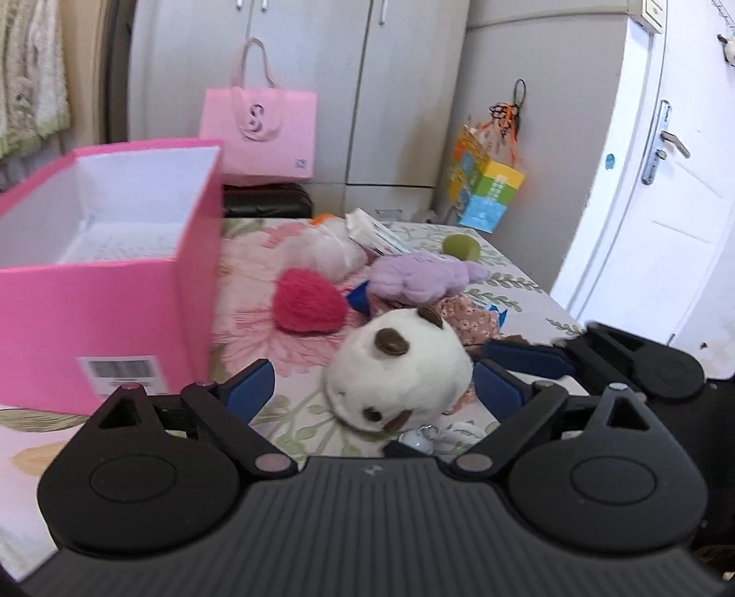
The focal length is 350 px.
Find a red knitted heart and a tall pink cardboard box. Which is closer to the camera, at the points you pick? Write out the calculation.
Red knitted heart: at (308, 301), depth ≈ 25.2 cm
Tall pink cardboard box: at (115, 294), depth ≈ 12.0 cm
Comparison: 12.0 < 25.2
Answer: tall pink cardboard box
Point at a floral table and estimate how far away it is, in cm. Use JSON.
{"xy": [293, 413], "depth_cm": 19.9}
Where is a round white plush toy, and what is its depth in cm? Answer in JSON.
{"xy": [398, 373], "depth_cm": 16.6}
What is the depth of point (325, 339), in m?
0.26
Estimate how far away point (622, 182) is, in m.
0.59
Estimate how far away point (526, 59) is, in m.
0.72
